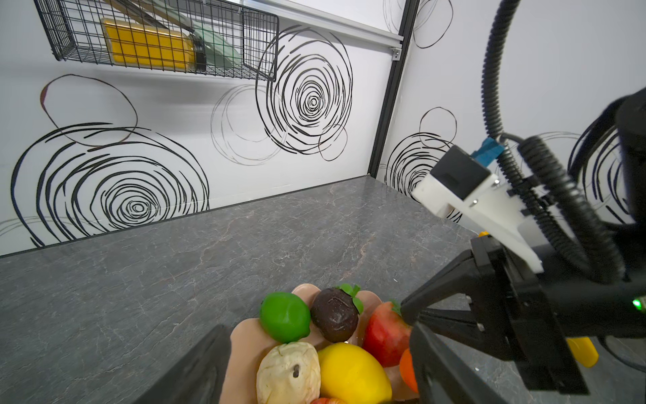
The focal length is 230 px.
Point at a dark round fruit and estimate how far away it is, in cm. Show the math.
Location: (335, 313)
Edges: (318, 327), (352, 301)
Size in the image = sqrt((352 - 318)^2 + (327 - 301)^2) = 43 px
True size: about 4.9 cm
Distance from the camera = focal length * true size / size in the image = 230 * 4.9 / 43 = 26.2 cm
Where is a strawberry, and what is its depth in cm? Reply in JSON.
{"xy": [387, 337], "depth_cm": 25.5}
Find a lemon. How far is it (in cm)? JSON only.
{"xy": [355, 380], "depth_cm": 23.1}
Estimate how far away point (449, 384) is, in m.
0.067
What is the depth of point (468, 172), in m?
0.149
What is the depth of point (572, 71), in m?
0.471
